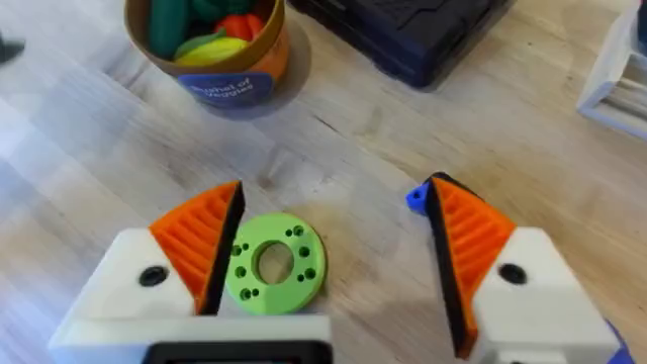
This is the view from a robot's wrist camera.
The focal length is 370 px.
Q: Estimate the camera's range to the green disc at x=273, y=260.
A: 13.2 inches
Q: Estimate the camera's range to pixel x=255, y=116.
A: 15.3 inches
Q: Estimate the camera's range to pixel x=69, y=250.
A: 14.3 inches
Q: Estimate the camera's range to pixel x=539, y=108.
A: 14.2 inches
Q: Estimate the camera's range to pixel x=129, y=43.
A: 17.1 inches
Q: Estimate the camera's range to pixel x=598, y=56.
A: 14.5 inches
